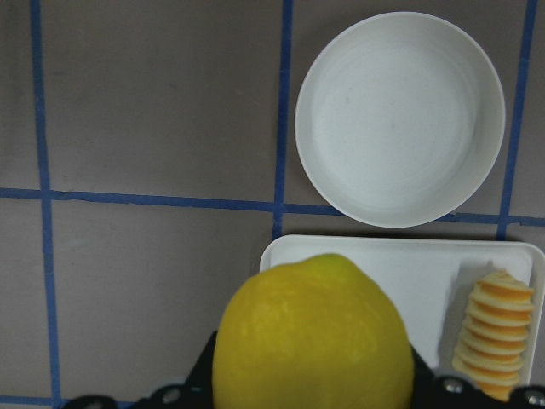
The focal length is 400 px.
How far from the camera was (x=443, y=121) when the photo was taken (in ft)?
1.290

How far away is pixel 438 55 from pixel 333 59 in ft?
0.336

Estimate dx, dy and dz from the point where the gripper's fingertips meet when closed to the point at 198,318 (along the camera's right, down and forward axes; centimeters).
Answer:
(-9.4, 6.6, 27.2)

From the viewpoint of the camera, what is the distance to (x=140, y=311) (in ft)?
1.408

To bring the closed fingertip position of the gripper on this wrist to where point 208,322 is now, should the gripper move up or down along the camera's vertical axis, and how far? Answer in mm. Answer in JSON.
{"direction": "down", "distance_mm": 71}

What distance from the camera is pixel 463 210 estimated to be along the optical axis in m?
0.413

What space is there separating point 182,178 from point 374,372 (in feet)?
1.075

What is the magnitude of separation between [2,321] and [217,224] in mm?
261

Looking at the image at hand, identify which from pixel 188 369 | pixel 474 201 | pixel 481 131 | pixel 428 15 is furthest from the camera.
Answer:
pixel 188 369

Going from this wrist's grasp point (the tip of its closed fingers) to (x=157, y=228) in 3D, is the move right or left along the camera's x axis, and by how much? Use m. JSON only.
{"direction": "left", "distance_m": 0.133}

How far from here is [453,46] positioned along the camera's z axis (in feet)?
1.212

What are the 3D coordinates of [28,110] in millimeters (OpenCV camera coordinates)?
(-241, -92, 387)

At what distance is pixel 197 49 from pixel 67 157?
0.168 m

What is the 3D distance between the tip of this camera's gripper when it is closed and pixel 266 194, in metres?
0.257

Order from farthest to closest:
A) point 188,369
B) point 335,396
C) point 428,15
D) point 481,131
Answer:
point 188,369 → point 481,131 → point 428,15 → point 335,396

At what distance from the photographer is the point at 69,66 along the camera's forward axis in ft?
1.246

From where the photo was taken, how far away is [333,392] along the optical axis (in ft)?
0.335

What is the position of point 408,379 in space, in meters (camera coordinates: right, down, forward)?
(0.038, 0.050, 0.113)

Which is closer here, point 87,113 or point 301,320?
point 301,320

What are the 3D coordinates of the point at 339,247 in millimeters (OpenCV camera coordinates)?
(68, 45, 416)

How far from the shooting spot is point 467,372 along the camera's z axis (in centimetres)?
40.3

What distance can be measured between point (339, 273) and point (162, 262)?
1.086 feet

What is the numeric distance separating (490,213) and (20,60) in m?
0.494

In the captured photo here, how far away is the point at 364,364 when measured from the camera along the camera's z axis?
0.105m

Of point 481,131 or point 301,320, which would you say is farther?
point 481,131

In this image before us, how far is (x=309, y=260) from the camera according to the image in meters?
0.129
